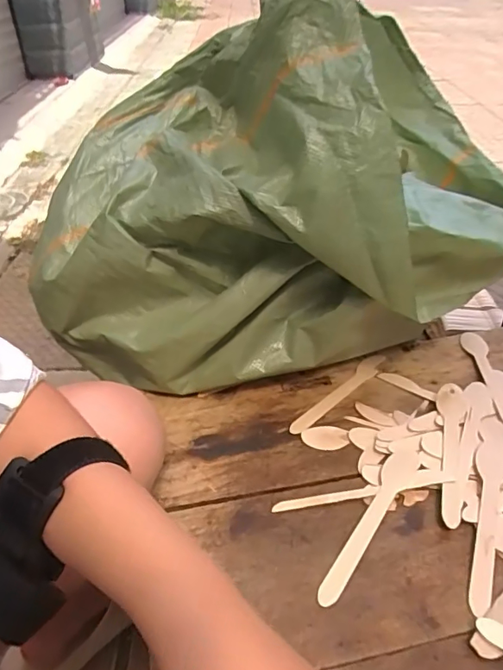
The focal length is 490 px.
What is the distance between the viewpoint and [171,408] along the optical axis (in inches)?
20.06

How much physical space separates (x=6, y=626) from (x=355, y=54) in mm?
450

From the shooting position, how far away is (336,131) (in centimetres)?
38.7

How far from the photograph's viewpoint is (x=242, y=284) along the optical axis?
0.481 meters

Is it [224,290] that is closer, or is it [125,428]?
[125,428]

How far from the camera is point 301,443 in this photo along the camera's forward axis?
1.566 feet

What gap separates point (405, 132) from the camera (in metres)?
0.659

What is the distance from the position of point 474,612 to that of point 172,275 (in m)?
0.376

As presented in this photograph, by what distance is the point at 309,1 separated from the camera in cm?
39.7

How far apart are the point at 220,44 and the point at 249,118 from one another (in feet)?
0.399

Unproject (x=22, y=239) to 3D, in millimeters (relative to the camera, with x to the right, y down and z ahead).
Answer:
(-766, -321, 1621)

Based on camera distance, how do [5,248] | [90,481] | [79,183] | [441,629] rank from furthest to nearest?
[5,248] → [79,183] → [441,629] → [90,481]

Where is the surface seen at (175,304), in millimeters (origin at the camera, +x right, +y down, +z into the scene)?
(-79, -32, 509)

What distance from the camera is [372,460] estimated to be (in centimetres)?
45.7

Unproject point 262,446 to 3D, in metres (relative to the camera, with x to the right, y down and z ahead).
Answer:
(0.010, 0.106, 0.474)

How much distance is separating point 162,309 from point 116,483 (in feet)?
0.905

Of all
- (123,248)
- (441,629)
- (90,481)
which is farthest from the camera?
(123,248)

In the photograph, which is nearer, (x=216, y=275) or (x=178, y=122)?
(x=216, y=275)

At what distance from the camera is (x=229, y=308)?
481 mm

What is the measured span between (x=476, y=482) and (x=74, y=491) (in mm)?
345

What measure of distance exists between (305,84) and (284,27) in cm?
6.1

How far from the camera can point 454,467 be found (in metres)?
0.441

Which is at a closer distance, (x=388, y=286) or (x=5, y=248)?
(x=388, y=286)
